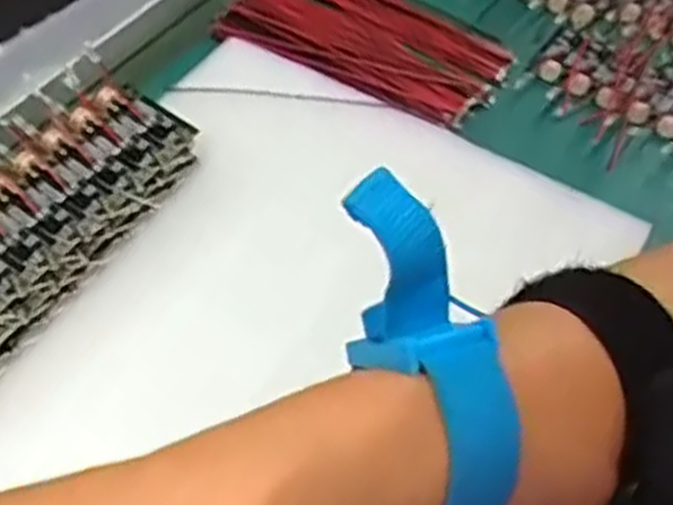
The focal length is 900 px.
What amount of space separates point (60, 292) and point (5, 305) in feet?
0.071

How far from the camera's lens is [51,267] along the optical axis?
1.094 feet

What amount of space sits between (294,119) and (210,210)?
0.062 metres

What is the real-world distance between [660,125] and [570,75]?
0.050m

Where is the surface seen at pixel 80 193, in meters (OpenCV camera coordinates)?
(-0.101, -0.023, 0.354)

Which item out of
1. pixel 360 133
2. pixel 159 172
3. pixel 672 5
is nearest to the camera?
pixel 159 172

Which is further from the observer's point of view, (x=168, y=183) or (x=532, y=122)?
(x=532, y=122)

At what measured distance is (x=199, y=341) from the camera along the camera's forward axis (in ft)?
1.163

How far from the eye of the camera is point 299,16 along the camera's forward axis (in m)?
0.466

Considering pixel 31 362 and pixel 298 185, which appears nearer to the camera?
pixel 31 362

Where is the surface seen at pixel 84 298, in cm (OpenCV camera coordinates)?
(-9.6, 1.7, 34.1)

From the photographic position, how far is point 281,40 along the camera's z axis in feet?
1.495

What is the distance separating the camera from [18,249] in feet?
1.098

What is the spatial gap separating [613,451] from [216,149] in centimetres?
23.1

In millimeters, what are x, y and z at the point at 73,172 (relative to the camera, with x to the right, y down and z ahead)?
(-105, -32, 359)

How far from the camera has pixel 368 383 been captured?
193 mm

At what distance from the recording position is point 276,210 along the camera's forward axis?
0.390m

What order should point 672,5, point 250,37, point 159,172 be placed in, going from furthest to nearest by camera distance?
point 672,5 → point 250,37 → point 159,172

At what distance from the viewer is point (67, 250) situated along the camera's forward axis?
339mm

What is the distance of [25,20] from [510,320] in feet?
0.977

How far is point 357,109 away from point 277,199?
2.50 inches

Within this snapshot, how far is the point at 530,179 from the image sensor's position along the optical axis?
40.2 cm

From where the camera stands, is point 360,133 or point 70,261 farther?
point 360,133
